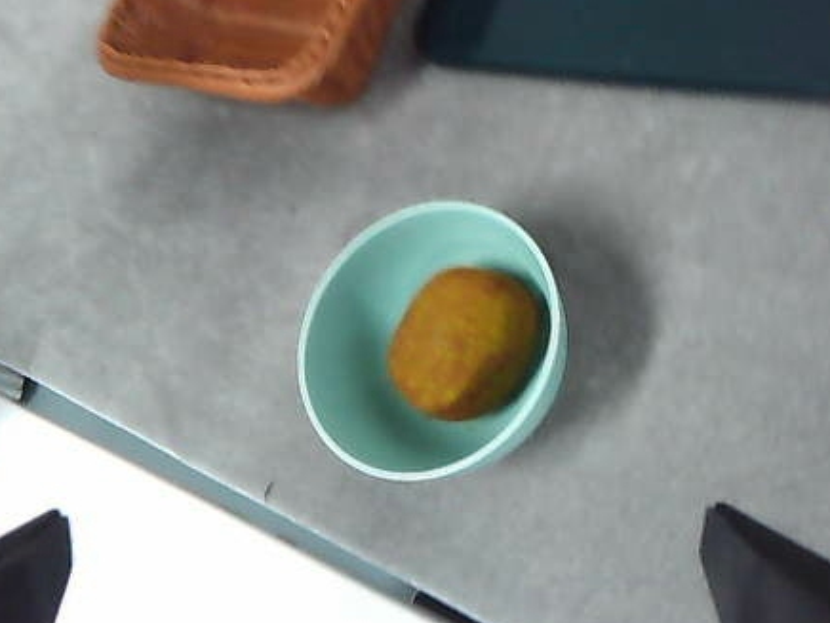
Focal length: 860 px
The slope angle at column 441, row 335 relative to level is 4 deg.
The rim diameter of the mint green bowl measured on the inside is 112 mm.
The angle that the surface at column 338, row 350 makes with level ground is 67 deg.
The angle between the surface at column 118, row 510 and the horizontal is 0 deg.
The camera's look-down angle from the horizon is 56 deg.
